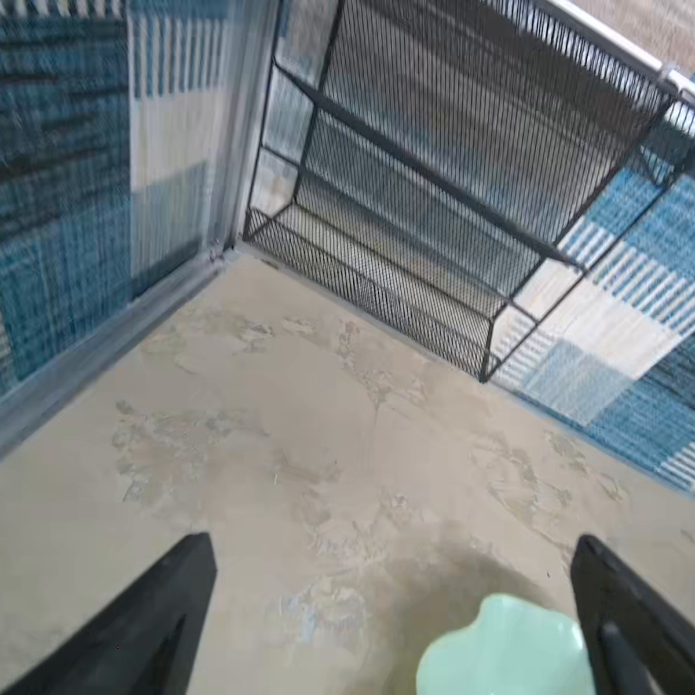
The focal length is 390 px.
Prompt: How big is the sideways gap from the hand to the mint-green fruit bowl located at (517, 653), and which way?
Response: From here, 0.105 m right.

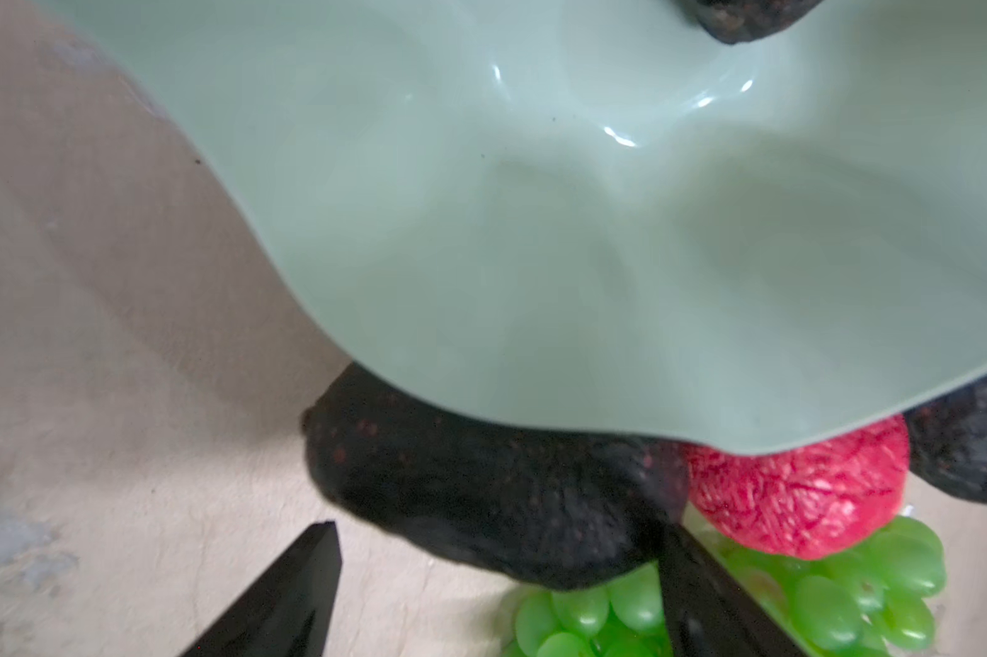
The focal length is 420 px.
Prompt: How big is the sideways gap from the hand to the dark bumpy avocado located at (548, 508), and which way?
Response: From here, 0.012 m right.

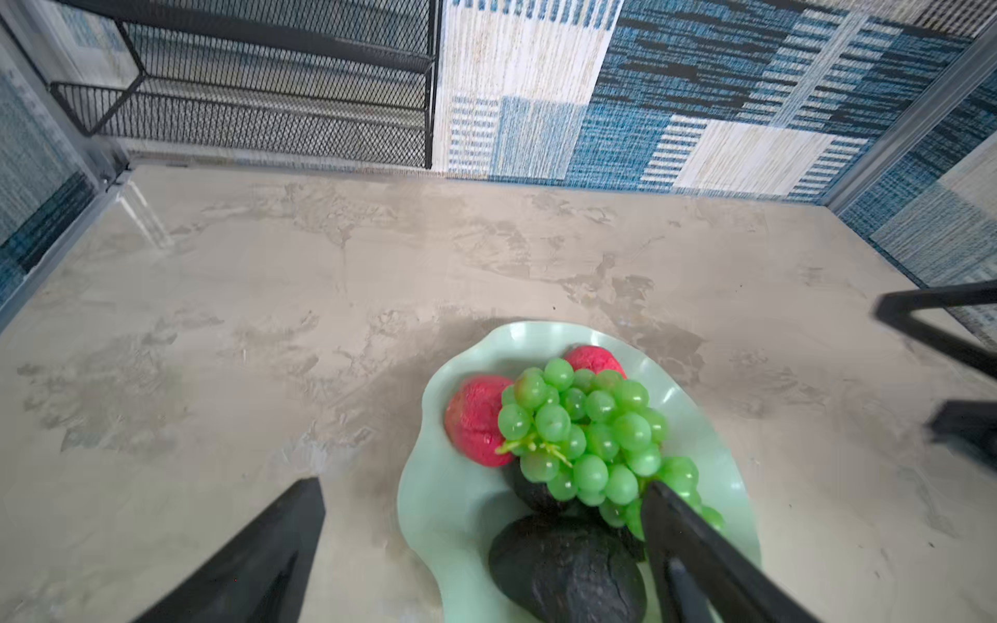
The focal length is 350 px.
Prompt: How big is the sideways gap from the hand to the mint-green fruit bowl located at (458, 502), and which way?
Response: From here, 0.013 m left.

